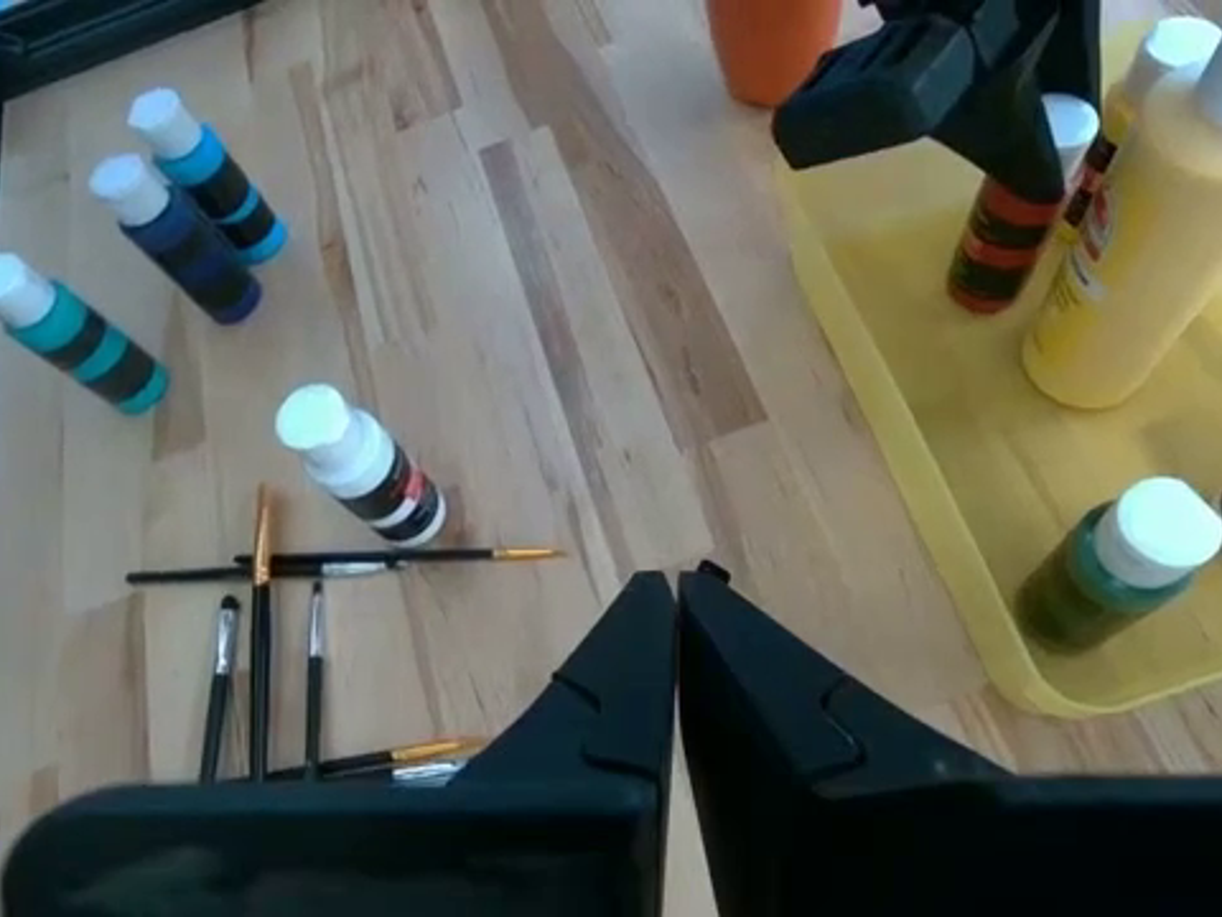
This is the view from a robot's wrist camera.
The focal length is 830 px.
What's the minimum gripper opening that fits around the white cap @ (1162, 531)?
32 millimetres
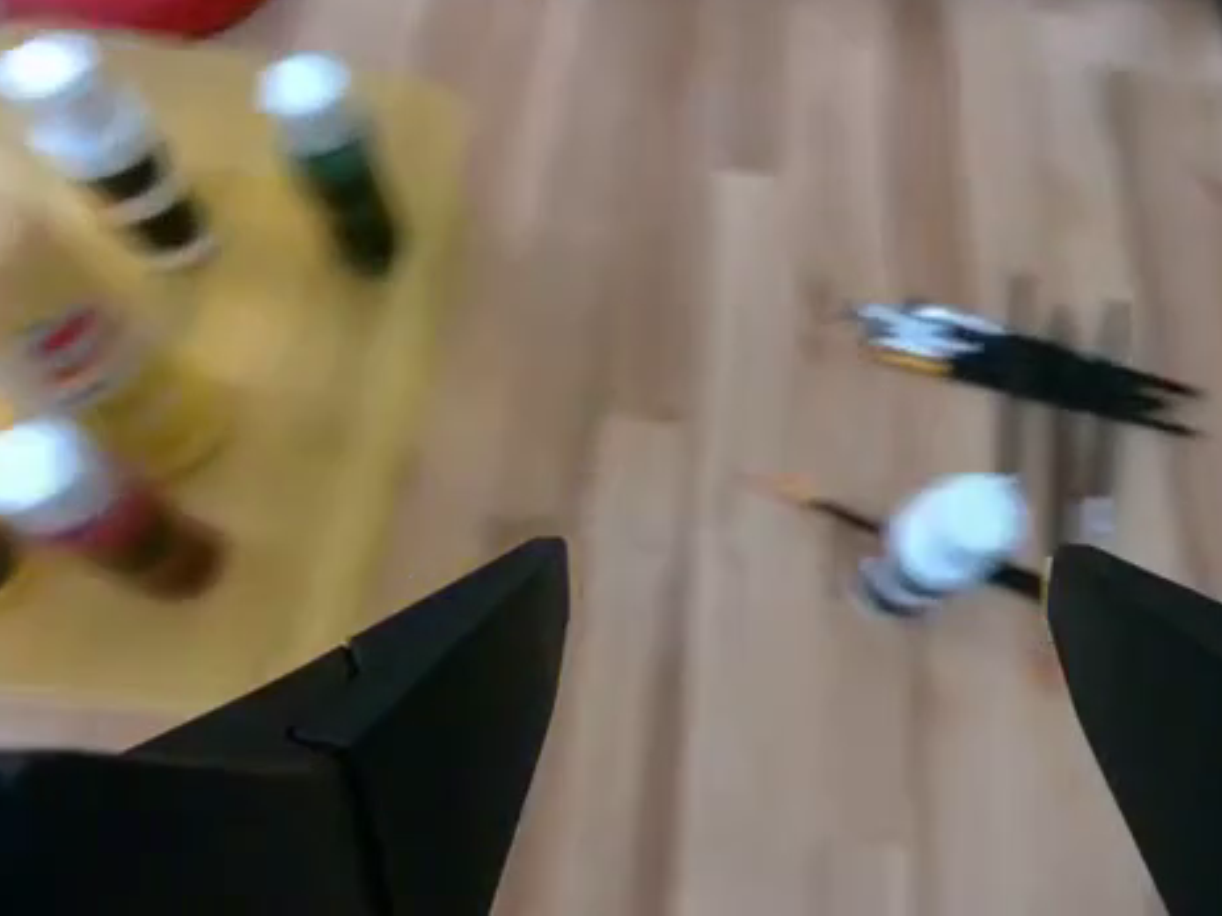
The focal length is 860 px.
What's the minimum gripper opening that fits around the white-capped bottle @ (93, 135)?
36 millimetres
